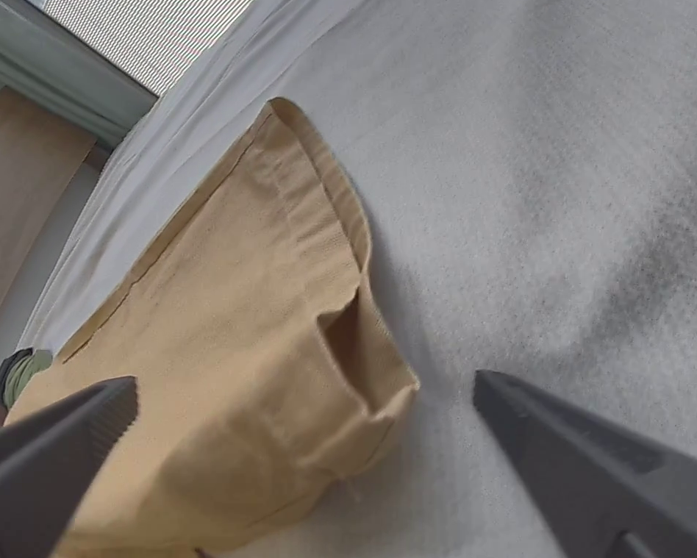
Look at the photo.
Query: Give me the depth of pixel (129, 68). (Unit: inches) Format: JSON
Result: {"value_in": 38.6}
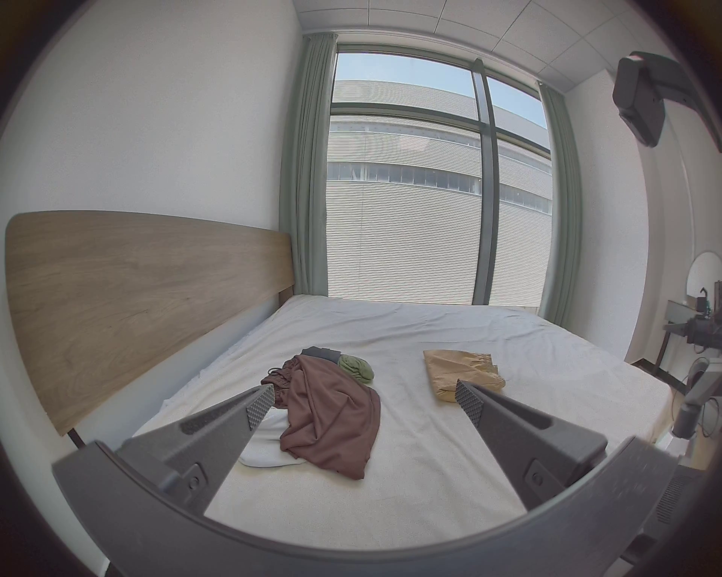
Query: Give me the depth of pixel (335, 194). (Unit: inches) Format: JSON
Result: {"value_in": 58.5}
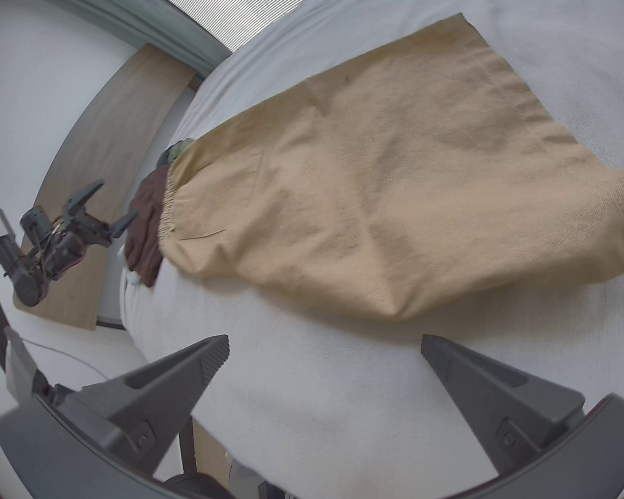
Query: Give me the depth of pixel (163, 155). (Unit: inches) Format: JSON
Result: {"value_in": 20.9}
